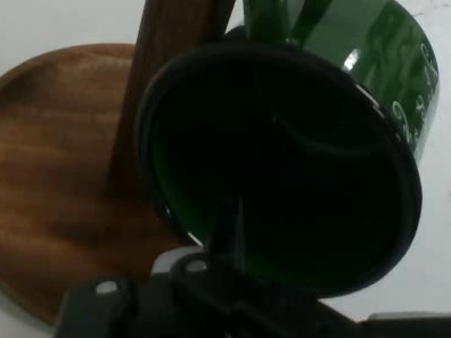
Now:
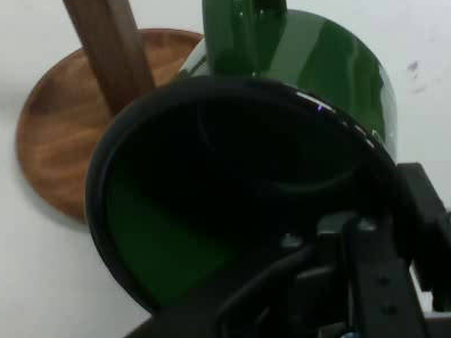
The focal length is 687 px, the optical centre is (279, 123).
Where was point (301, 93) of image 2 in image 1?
moved
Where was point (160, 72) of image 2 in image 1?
hidden
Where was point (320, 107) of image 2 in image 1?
moved
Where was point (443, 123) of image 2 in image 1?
out of view
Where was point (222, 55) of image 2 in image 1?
moved
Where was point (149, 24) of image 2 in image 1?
hidden
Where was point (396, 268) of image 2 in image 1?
on the gripper
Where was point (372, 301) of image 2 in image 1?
on the gripper
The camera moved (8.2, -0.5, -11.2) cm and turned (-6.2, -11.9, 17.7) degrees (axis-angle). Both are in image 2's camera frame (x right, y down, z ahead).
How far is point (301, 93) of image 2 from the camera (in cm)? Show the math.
Same point in image 1: it moved, so can't triangulate
Estimated depth: about 16.0 cm
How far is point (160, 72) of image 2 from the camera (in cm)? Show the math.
Same point in image 1: hidden, so can't triangulate
Estimated depth: about 41.8 cm
